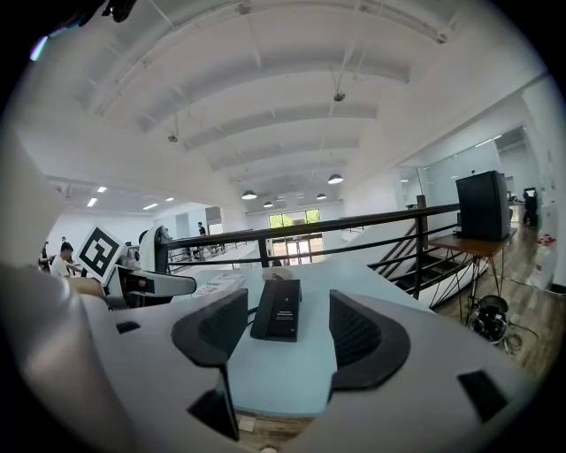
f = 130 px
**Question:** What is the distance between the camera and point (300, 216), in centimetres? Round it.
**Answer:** approximately 722 cm

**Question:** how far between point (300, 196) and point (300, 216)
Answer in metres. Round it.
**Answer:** approximately 1.06 m

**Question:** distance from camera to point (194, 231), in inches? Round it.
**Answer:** approximately 228 in

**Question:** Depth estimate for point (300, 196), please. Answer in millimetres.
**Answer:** approximately 7084 mm

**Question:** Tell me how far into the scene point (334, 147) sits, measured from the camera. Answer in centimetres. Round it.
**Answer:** approximately 422 cm

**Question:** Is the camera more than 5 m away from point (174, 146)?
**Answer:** no

